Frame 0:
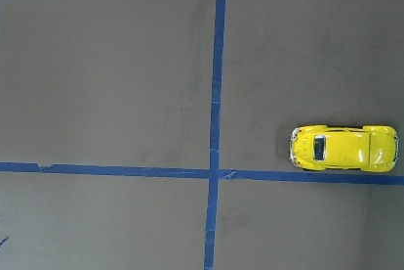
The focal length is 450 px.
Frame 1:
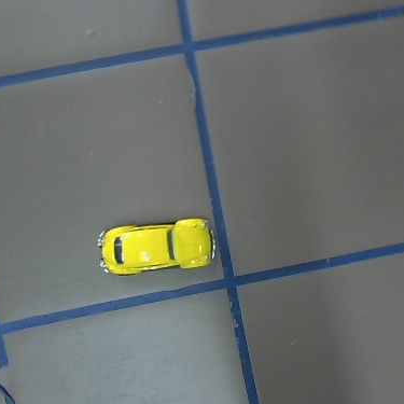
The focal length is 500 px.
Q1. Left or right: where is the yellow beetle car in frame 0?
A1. right

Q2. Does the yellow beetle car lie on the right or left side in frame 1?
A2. left

